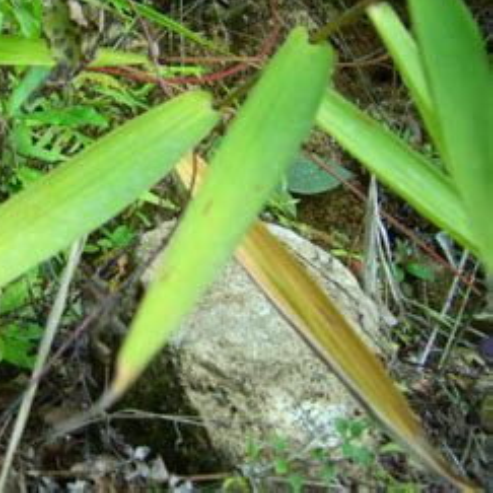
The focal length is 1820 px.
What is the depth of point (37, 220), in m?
0.785
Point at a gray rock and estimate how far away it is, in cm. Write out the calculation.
Pixel: (264, 356)
Endpoints: (270, 226), (272, 437)
Size in the image = sqrt((272 - 270)^2 + (437 - 226)^2) = 211 px
True size ≈ 14.2 cm
Depth = focal length * true size / size in the image = 1820 * 14.2 / 211 = 122.5 cm
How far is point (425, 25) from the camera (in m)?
0.736
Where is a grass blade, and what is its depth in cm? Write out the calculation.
Pixel: (228, 195)
Endpoints: (106, 402), (317, 45)
Size in the image = sqrt((317 - 106)^2 + (402 - 45)^2) = 415 px
True size ≈ 16.8 cm
Depth = focal length * true size / size in the image = 1820 * 16.8 / 415 = 73.7 cm
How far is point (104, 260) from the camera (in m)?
1.331
